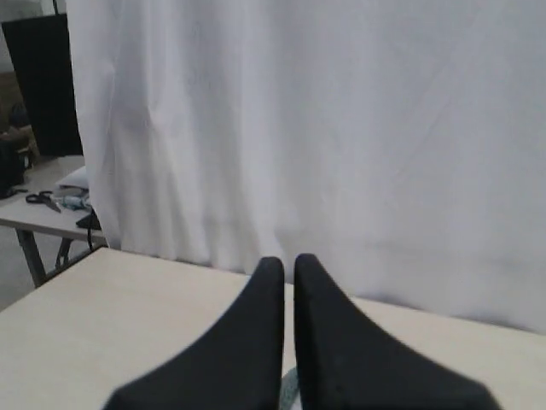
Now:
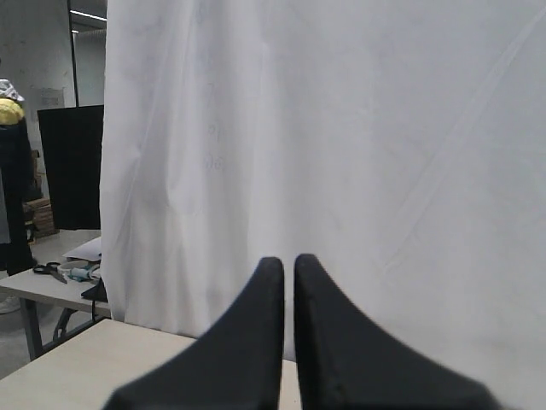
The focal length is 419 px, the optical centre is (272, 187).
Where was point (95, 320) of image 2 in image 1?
[92, 249]
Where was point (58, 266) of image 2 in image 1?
[51, 195]
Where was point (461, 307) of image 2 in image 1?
[472, 224]
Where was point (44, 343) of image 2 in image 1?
[47, 271]
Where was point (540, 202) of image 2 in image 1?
out of view
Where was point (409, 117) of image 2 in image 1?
[424, 9]
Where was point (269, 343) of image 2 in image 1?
on the gripper
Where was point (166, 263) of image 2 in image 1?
[157, 190]
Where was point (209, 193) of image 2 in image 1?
[196, 112]
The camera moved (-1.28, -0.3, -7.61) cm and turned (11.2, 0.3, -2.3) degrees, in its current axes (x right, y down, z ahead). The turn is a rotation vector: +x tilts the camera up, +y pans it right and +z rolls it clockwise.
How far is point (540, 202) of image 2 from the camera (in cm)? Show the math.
In image 1: out of view, so can't triangulate
Depth by eye ≈ 66.1 cm
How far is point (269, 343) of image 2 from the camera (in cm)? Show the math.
In image 1: it moves with the camera, so can't triangulate
Depth by eye ≈ 7.2 cm
